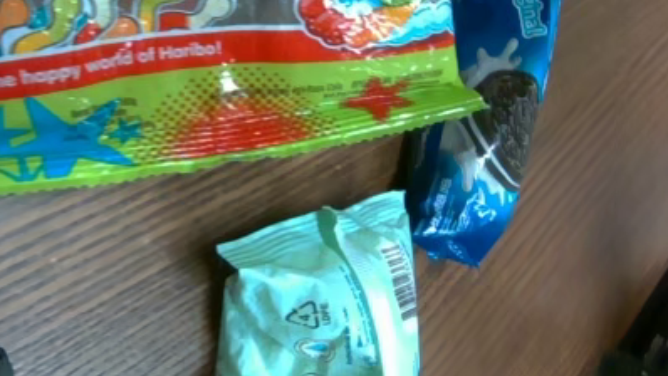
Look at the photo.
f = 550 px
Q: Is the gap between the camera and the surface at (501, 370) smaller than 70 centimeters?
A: yes
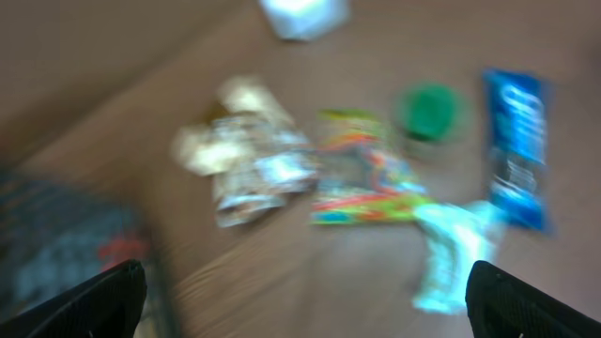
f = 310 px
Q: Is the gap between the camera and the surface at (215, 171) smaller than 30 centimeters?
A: no
